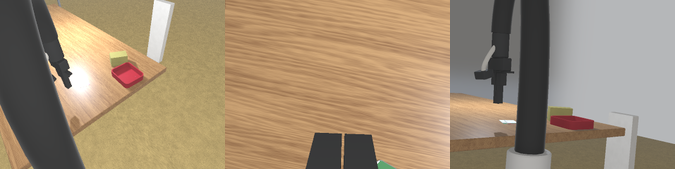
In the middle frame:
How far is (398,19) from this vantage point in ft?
0.455

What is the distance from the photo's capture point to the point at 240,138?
17.7cm

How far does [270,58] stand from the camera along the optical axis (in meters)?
0.153

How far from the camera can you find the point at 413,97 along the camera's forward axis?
155mm

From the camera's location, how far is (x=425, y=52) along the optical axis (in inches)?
5.69

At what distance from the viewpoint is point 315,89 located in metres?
0.158

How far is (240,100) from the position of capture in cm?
16.6
